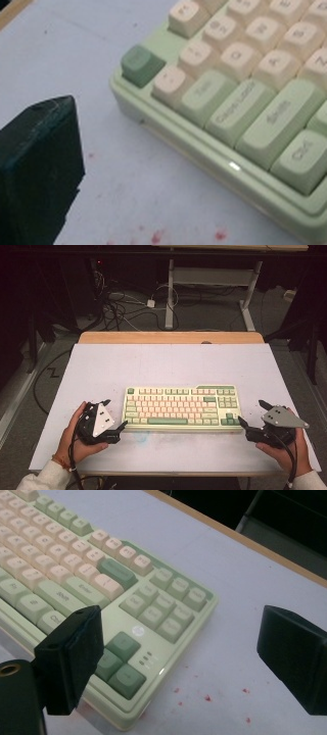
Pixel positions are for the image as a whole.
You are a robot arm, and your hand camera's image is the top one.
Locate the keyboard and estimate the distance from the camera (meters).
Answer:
(307, 67), 0.150 meters

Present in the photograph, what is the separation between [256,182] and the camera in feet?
0.459

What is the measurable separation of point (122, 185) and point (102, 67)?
0.108 m

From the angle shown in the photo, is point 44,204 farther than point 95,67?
No

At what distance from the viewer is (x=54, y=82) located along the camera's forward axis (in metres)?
0.291

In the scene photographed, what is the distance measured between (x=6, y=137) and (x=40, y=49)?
266 millimetres

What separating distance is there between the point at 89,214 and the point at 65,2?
23.8 centimetres

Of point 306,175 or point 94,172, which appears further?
point 94,172

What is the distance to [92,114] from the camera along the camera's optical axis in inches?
9.75

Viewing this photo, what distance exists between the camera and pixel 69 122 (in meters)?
0.099

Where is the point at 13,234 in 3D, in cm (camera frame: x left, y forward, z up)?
(3.0, 7.4, -2.3)

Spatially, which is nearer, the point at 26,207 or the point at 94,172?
the point at 26,207

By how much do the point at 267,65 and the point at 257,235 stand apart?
75 millimetres

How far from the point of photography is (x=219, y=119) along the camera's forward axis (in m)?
0.155

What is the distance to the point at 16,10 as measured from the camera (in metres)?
0.450

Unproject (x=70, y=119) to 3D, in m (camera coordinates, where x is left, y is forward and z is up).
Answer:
(0.025, 0.100, 0.001)

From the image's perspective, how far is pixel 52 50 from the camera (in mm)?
321

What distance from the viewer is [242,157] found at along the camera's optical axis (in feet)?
0.483
